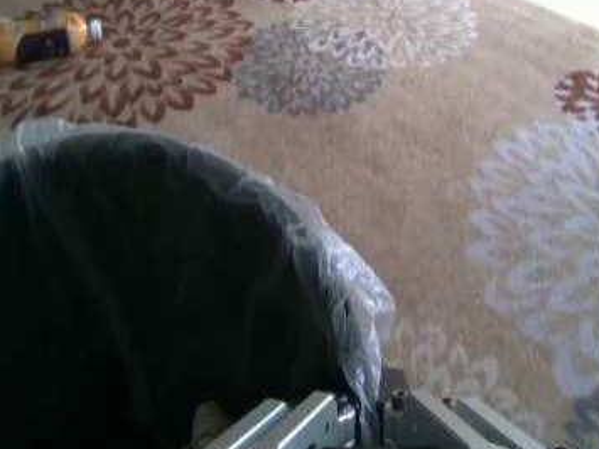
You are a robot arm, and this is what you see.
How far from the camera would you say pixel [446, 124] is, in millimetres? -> 980
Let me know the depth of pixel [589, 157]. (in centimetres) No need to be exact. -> 91
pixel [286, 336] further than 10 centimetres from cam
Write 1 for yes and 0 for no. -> 1
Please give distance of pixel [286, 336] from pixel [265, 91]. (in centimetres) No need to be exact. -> 89
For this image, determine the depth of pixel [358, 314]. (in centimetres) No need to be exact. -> 19
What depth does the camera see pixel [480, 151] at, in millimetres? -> 927
